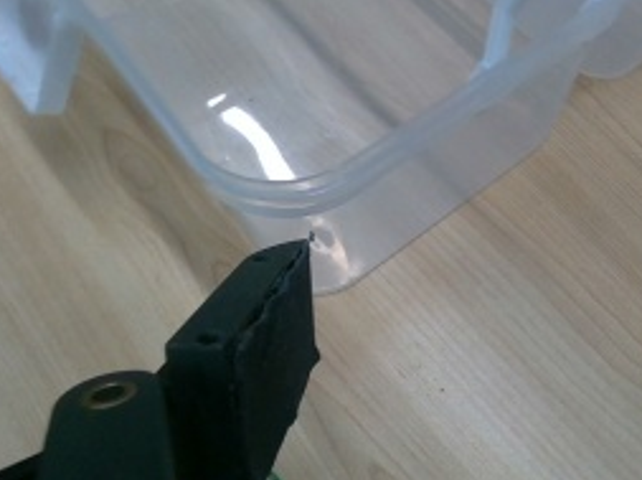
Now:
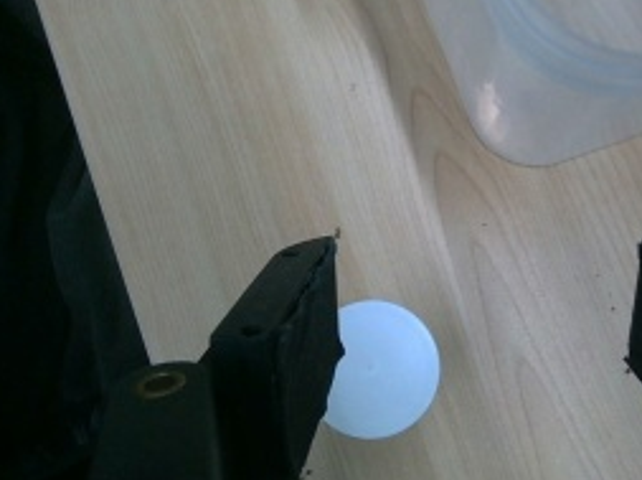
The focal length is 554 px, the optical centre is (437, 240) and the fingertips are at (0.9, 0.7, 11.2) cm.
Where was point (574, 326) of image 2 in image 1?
[413, 418]
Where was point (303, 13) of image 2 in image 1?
[99, 231]
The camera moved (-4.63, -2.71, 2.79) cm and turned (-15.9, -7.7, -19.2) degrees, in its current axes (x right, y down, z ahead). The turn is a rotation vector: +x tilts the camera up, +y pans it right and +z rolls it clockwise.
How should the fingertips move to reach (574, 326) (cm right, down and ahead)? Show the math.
In image 1: (413, 418)
Lens distortion: small
Without the rotation = (413, 418) rotated by (15.9, 7.7, 19.2) degrees = (456, 256)
Parallax in x = 456 - 574 = -118 px
Pixels from centre = 456 - 437 = 19 px
Depth = (focal length · move right - pixels from centre · move ahead) / parallax = (554 · (-4.63) - 19 · 2.79) / (-118) = (-2565.02 - 53.01) / (-118) = -2618.03 / (-118) = 22.2 cm
Right of the camera = (x - centre x) · depth / focal length = (574 - 437) · 22.2 / 554 = 5.5 cm
Down from the camera = (y - centre y) · depth / focal length = (326 - 240) · 22.2 / 554 = 3.4 cm
From the fingertips = (right, down, depth) - fingertips = (5.5, 3.4, 22.2) - (0.9, 0.7, 11.2) = (4.6, 2.7, 11.0) cm
Between the fingers? no
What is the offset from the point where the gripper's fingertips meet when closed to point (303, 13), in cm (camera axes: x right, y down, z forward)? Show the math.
In image 1: (99, 231)
Lens distortion: small
Without the rotation = (99, 231) rotated by (15.9, 7.7, 19.2) degrees = (221, -20)
Parallax in x = 221 - 303 = -82 px
Pixels from centre = 221 - 437 = -216 px
Depth = (focal length · move right - pixels from centre · move ahead) / parallax = (554 · (-4.63) - (-216) · 2.79) / (-82) = (-2565.02 - (-602.64)) / (-82) = -1962.38 / (-82) = 23.9 cm
Right of the camera = (x - centre x) · depth / focal length = (303 - 437) · 23.9 / 554 = -5.8 cm
Down from the camera = (y - centre y) · depth / focal length = (13 - 240) · 23.9 / 554 = -9.8 cm
From the fingertips = (right, down, depth) - fingertips = (-5.8, -9.8, 23.9) - (0.9, 0.7, 11.2) = (-6.7, -10.5, 12.7) cm
Between the fingers? no
